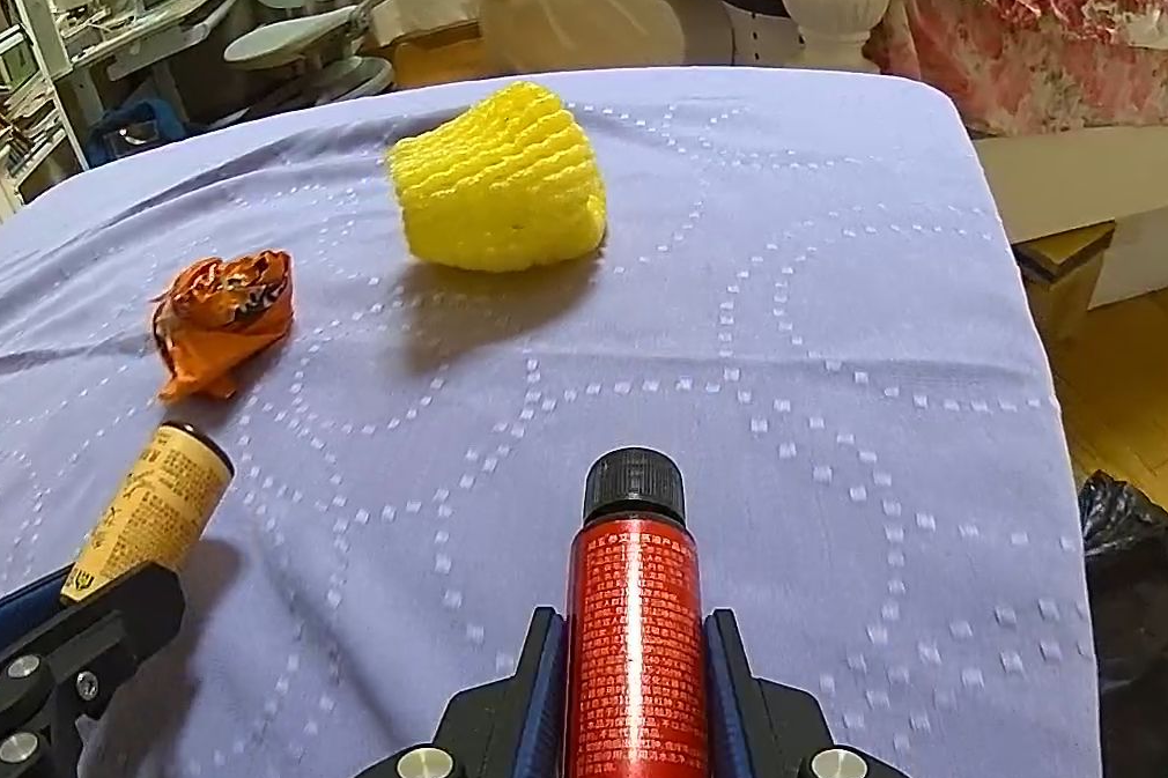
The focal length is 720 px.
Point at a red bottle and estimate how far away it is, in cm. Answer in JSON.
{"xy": [635, 660], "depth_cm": 10.4}
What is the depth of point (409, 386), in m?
0.196
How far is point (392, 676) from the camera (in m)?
0.135
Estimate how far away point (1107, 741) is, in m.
0.268
